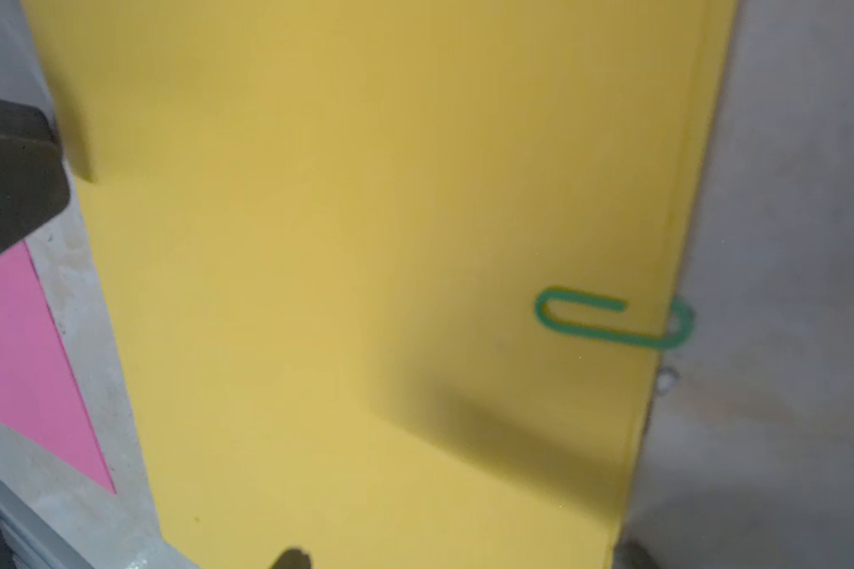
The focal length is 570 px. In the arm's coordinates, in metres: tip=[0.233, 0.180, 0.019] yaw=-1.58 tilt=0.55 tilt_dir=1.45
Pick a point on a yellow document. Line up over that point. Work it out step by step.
Yellow document: at (382, 86)
Going straight down, the gripper lands at: (497, 519)
Offset right in the picture ~ -0.021 m
Offset up in the picture ~ 0.070 m
Picture right, in the arm's axes = (cos(yaw), sin(yaw)) = (cos(-1.58), sin(-1.58)) = (-0.009, -1.000)
Picture up, in the arm's axes = (-sin(yaw), cos(yaw)) = (1.000, -0.009)
Move = offset right * picture right + offset up * picture up = -0.021 * (-0.009, -1.000) + 0.070 * (1.000, -0.009) = (0.070, 0.020) m
New position = tip + move = (0.233, 0.180) + (0.070, 0.020) = (0.303, 0.200) m
Length of the move = sqrt(0.070**2 + 0.020**2) = 0.073 m
Lined up already (within 0.02 m)? 0.073 >= 0.02, so no
